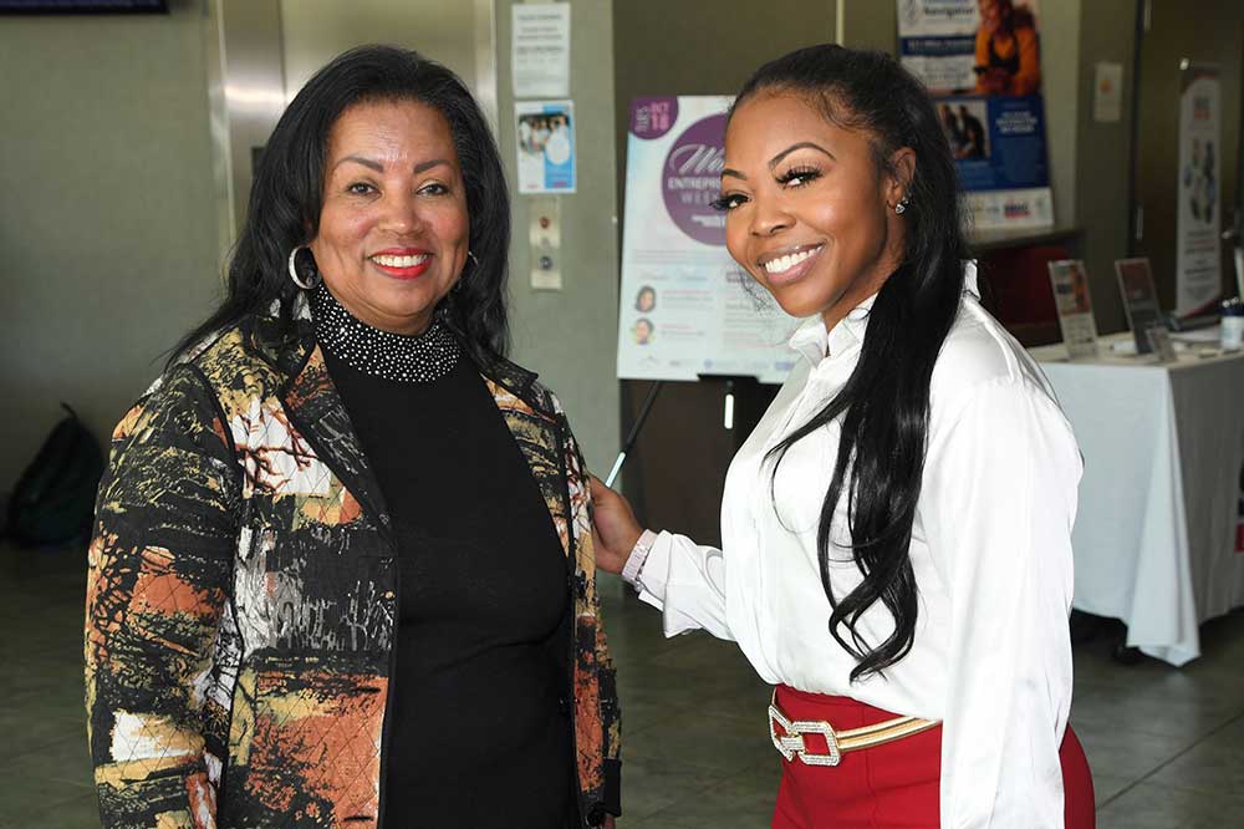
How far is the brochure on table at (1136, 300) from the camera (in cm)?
558.6
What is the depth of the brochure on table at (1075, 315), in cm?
550.0
